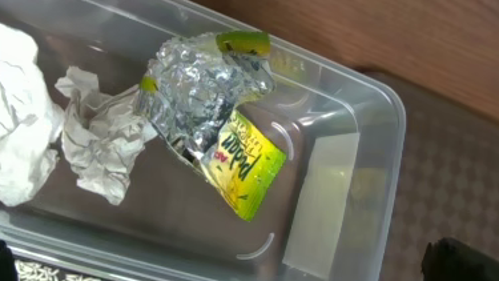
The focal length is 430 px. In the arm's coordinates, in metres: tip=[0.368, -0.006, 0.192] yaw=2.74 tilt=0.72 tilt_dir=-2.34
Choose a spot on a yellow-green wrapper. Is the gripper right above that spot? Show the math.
Yellow-green wrapper: pixel (241, 163)
Going straight down, the gripper lands at: (123, 220)
Offset right in the image ≈ 0.076 m
Offset up in the image ≈ 0.039 m
Image right, in the arm's axes = (cos(yaw), sin(yaw)) = (cos(2.74), sin(2.74)) = (-0.920, 0.391)
Image up, in the arm's axes = (-sin(yaw), cos(yaw)) = (-0.391, -0.920)
Move = offset right × image right + offset up × image up = 0.076 × (-0.920, 0.391) + 0.039 × (-0.391, -0.920) = (-0.085, -0.006) m
New position = tip + move = (0.368, -0.006) + (-0.085, -0.006) = (0.283, -0.012) m
Length of the move = √((-0.085)² + (-0.006)²) = 0.085 m
Lined up (within 0.02 m)? 0.085 ≥ 0.02, so no
